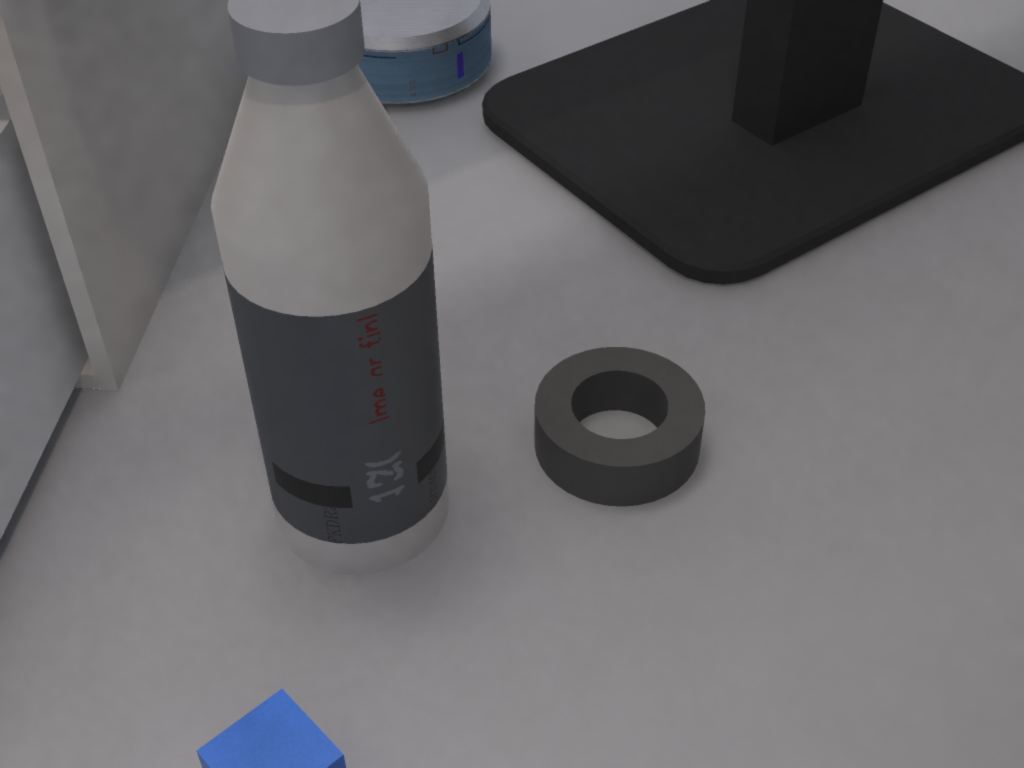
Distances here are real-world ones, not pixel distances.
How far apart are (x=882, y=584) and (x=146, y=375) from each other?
262mm

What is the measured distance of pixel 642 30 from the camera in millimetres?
614

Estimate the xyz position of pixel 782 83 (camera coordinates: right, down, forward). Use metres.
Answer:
(0.111, -0.123, 0.520)

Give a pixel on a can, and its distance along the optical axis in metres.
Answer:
(424,48), 0.562 metres

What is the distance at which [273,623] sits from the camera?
0.38m

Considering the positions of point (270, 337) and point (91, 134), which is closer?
point (270, 337)

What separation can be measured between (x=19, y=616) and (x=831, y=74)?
0.38 metres

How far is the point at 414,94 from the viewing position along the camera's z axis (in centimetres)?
57.6

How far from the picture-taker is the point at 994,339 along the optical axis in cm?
46.6

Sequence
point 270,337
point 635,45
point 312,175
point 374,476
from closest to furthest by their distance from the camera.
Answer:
point 312,175
point 270,337
point 374,476
point 635,45

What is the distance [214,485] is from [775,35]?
284 mm

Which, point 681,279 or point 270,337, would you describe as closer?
point 270,337

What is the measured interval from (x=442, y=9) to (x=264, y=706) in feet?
1.18

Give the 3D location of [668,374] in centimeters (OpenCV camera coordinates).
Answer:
(5.3, -0.3, 42.6)

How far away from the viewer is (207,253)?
0.51m

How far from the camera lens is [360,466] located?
35.7 cm

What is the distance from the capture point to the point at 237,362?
46.0 cm

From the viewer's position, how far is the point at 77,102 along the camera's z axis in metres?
0.40
